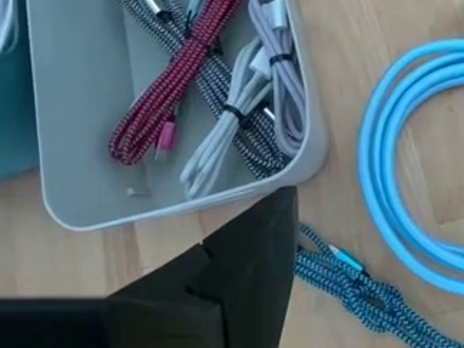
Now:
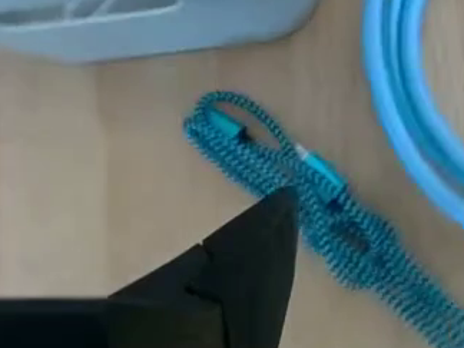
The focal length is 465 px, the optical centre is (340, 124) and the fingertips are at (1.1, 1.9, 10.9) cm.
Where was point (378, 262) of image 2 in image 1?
[391, 313]
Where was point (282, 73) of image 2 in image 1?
[314, 203]
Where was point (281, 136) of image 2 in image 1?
[319, 242]
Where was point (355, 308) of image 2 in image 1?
[382, 345]
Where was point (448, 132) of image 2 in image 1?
[417, 227]
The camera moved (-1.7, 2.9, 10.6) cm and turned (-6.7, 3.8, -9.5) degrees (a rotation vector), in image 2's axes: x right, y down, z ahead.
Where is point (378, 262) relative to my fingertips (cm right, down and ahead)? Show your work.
Same point in image 1: (391, 313)
Lens distortion: small
Corrected for the turn = (391, 313) rotated by (6.7, -3.8, 9.5) degrees = (333, 255)
Disparity in x = 333 - 378 = -45 px
Pixels from centre = 333 - 340 = -7 px
Depth = (focal length * move right - pixels from centre * move ahead) / disparity = (465 * (-1.7) - (-7) * 10.6) / (-45) = (-790.5 - (-74.2)) / (-45) = -716.3 / (-45) = 15.9 cm
Right of the camera = (x - centre x) * depth / focal length = (378 - 340) * 15.9 / 465 = 1.3 cm
Down from the camera = (y - centre y) * depth / focal length = (262 - 124) * 15.9 / 465 = 4.7 cm
From the fingertips = (right, down, depth) - fingertips = (1.3, 4.7, 15.9) - (1.1, 1.9, 10.9) = (0.2, 2.8, 5.0) cm
Between the fingers? no
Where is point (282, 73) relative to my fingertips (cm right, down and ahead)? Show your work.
Same point in image 1: (314, 203)
Lens distortion: small
Corrected for the turn = (314, 203) rotated by (6.7, -3.8, 9.5) degrees = (275, 141)
Disparity in y = 141 - 73 = 68 px
Pixels from centre = 141 - 124 = 17 px
Depth = (focal length * move down - pixels from centre * move ahead) / disparity = (465 * 2.9 - 17 * 10.6) / 68 = (1348.5 - 180.2) / 68 = 1168.3 / 68 = 17.2 cm
Right of the camera = (x - centre x) * depth / focal length = (282 - 340) * 17.2 / 465 = -2.1 cm
Down from the camera = (y - centre y) * depth / focal length = (73 - 124) * 17.2 / 465 = -1.9 cm
From the fingertips = (right, down, depth) - fingertips = (-2.1, -1.9, 17.2) - (1.1, 1.9, 10.9) = (-3.2, -3.8, 6.3) cm
Between the fingers? no
